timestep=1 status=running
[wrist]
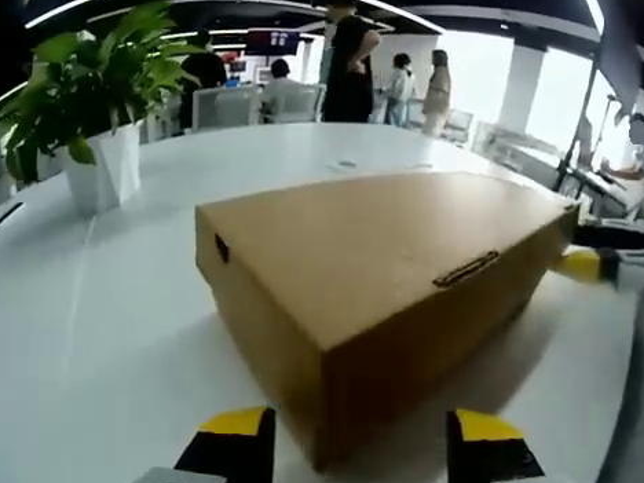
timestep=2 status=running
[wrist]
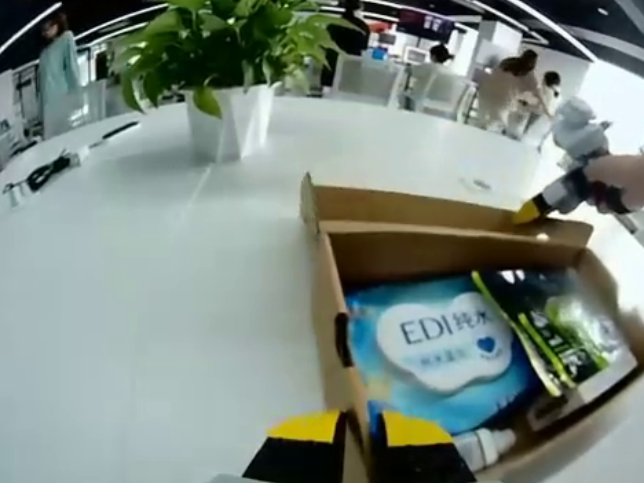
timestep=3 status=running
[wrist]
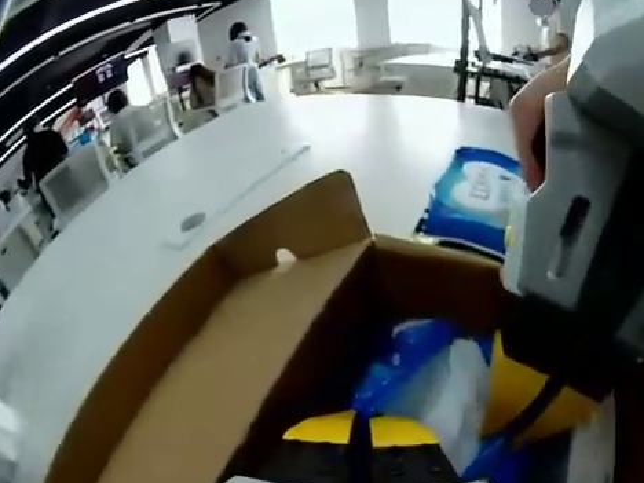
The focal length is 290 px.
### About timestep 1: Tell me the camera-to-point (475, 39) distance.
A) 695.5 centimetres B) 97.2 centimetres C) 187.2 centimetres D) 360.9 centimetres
D)

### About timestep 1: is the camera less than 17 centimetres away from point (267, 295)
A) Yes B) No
A)

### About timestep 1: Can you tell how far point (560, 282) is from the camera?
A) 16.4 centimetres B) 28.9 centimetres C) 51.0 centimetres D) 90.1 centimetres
B)

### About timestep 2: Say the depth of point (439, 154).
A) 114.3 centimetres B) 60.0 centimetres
B)

